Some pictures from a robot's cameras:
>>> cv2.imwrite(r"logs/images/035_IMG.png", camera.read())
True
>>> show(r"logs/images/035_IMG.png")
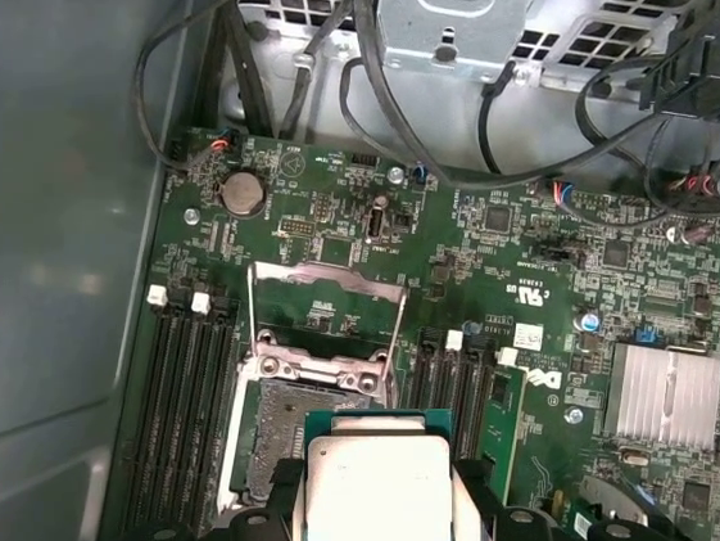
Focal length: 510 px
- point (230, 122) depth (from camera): 10.6 in
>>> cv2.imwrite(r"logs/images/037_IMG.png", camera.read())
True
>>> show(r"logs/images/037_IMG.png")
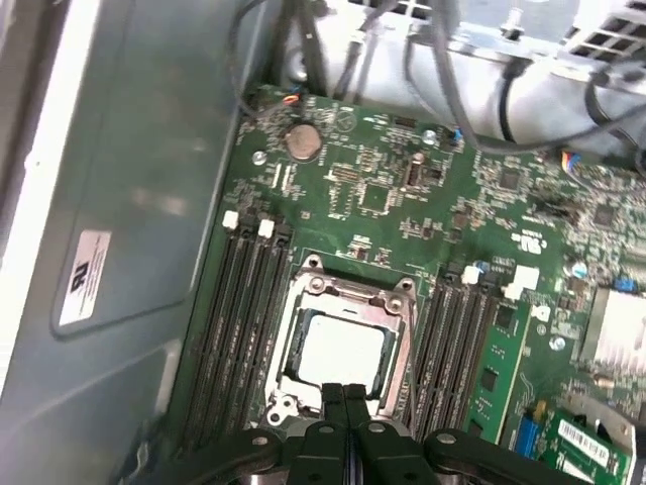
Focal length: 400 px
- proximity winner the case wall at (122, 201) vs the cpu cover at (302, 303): the case wall
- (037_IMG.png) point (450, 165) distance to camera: 9.2 in
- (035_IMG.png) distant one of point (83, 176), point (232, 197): point (232, 197)
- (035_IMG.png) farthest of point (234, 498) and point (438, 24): point (234, 498)
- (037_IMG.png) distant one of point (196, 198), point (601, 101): point (601, 101)
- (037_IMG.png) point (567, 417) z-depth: 7.8 in
